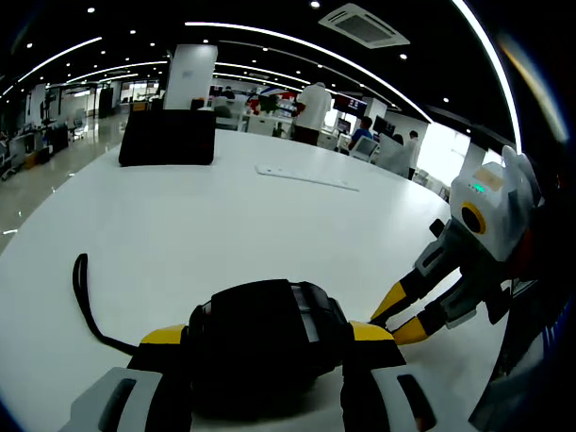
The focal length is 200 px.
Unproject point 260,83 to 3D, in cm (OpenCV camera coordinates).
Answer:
(-84.1, -449.4, 565.6)

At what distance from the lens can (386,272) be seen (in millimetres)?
258

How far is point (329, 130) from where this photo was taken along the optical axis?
145.65 inches

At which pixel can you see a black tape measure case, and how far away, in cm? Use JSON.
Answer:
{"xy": [269, 338], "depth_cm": 6.0}

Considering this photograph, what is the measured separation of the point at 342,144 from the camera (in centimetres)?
329.3

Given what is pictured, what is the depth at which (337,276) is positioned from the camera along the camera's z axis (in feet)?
0.738

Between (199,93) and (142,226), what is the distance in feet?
18.579

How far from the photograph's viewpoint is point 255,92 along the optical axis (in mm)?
5596

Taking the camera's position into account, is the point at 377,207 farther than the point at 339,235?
Yes

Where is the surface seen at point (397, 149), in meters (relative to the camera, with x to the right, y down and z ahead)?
(0.925, -0.568, 1.444)

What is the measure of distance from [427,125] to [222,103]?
6351mm

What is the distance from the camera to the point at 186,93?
4.107 meters

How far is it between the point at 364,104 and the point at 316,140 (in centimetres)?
154.5

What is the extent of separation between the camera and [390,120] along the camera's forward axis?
20.672 ft

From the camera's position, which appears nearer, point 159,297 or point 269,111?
point 159,297

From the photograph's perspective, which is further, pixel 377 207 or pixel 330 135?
pixel 330 135

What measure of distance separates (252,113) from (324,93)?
120.6 centimetres

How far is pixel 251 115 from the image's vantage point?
2.809 metres
